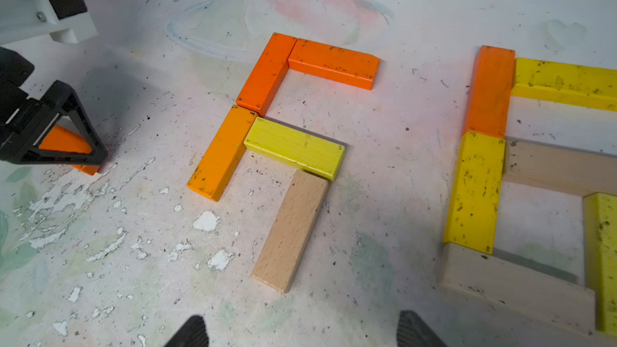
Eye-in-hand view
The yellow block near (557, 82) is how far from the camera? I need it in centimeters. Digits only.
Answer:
23.6
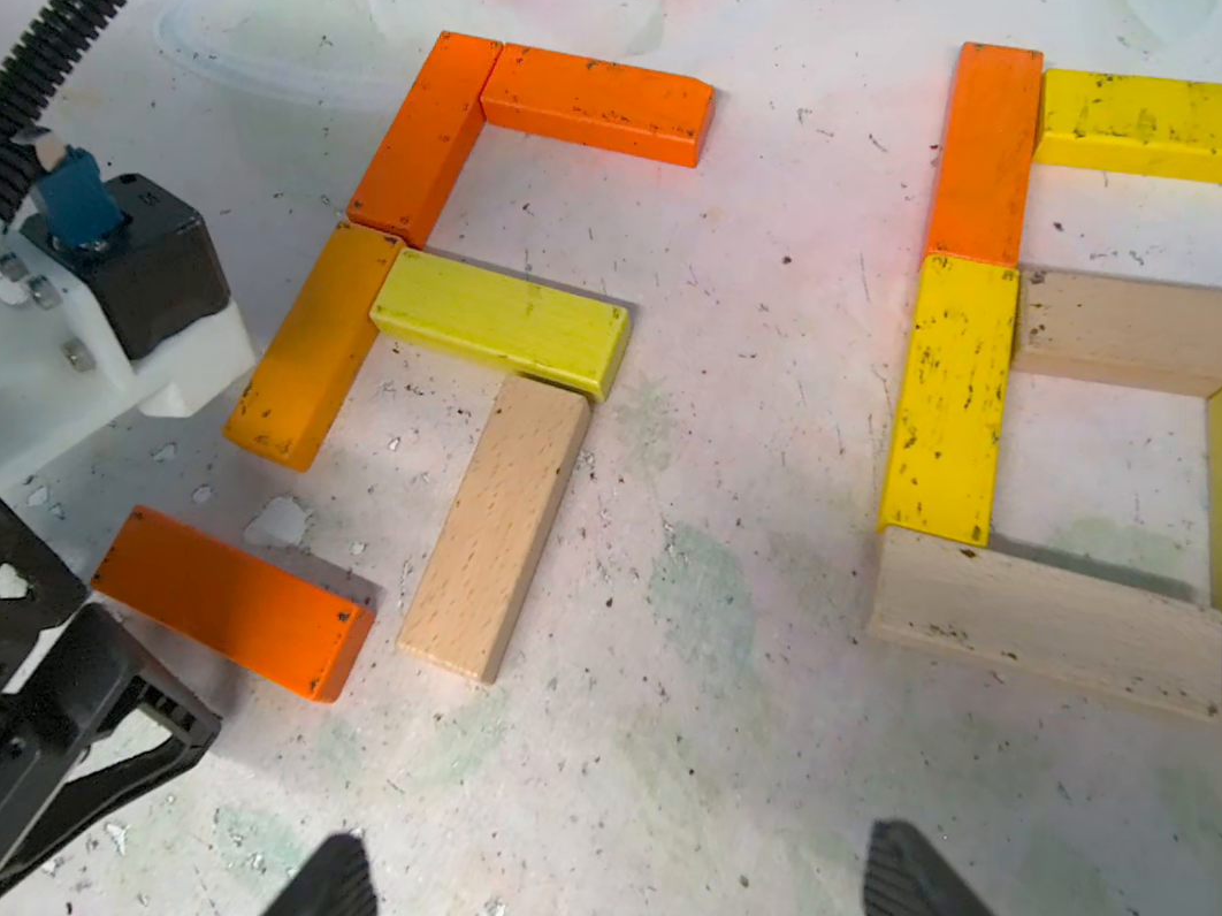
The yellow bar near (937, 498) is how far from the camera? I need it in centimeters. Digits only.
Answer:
23.2
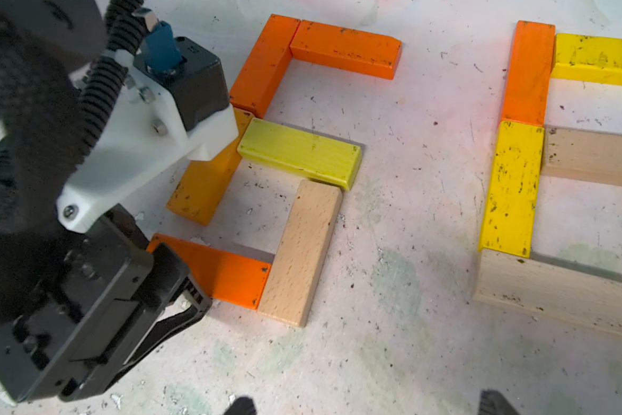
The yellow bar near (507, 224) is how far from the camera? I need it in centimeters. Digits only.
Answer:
22.9
